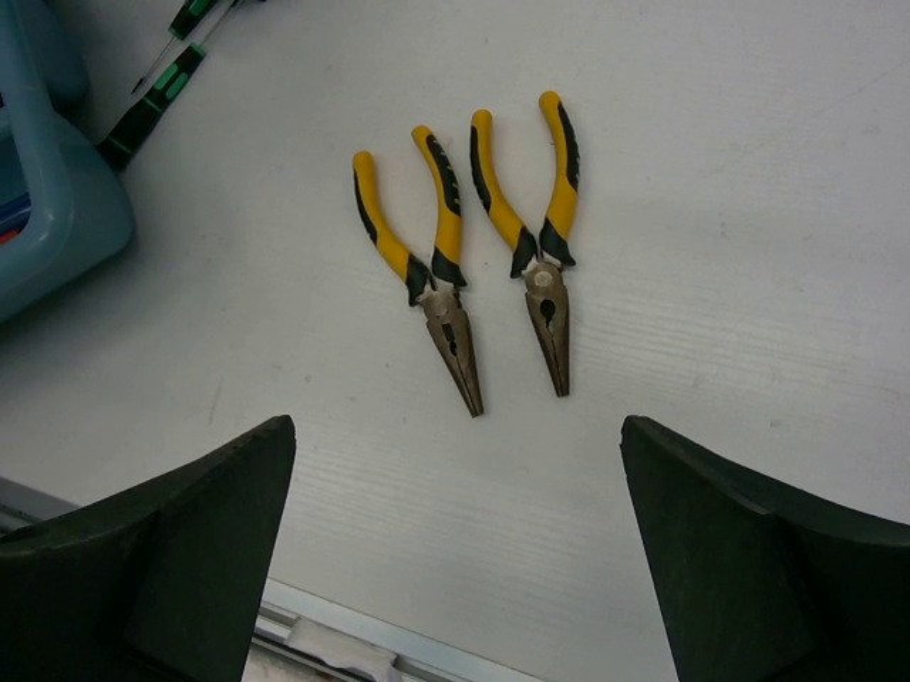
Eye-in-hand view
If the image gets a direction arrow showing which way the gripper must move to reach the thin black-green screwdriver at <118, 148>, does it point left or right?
left
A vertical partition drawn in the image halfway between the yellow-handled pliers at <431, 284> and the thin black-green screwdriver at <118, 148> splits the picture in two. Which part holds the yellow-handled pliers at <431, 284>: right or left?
right
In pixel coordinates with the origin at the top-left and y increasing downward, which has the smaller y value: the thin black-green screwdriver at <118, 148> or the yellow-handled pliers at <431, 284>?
the thin black-green screwdriver
